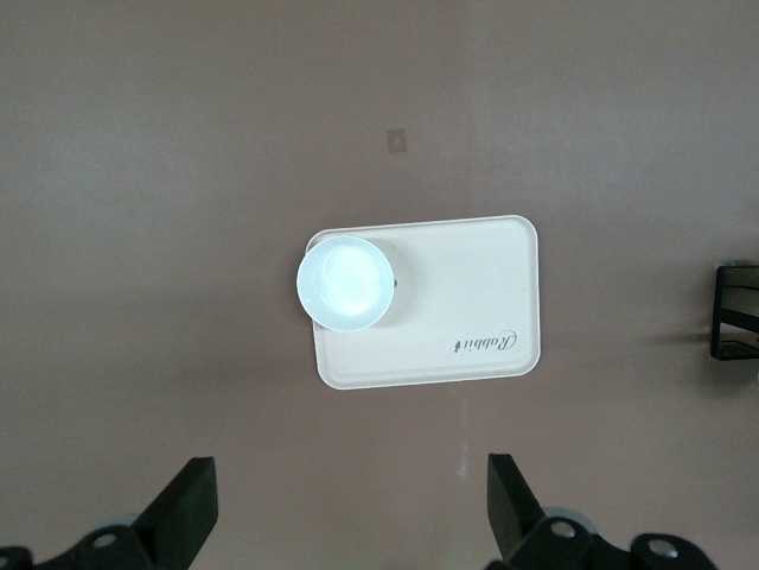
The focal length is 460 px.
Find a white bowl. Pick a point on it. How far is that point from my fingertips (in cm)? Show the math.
Where the fingertips would meet: pixel (354, 464), depth ≈ 16.4 cm
White bowl: pixel (346, 282), depth ≈ 59.7 cm
Forward = object depth - fingertip depth = 59.7 - 16.4 = 43.3 cm
Right of the fingertips ≈ -3.7 cm
Down from the fingertips ≈ -7.3 cm
Straight-line distance = sqrt(forward^2 + right^2 + down^2) = sqrt(43.3^2 + (-3.7)^2 + (-7.3)^2) = 44.1 cm
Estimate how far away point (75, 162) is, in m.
0.589
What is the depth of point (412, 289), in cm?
61.9
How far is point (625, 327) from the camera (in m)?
0.630
